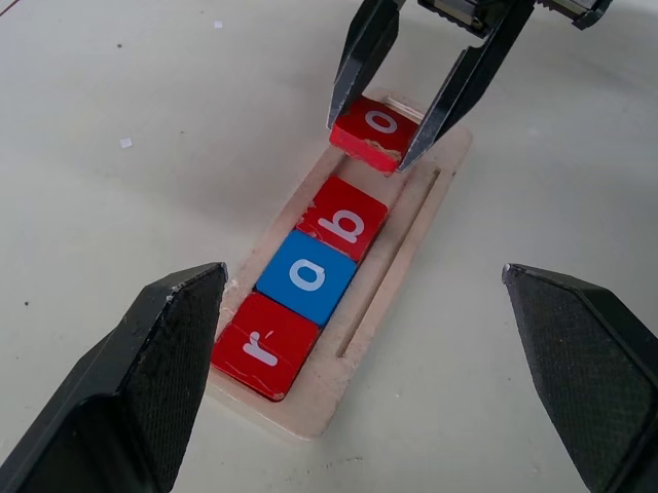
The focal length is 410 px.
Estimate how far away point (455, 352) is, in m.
0.17
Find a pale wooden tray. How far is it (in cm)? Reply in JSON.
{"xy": [412, 194], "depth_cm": 19.3}
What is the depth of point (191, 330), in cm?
8.1
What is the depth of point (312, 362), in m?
0.16
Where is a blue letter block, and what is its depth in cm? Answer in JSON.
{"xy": [306, 276], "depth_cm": 16.6}
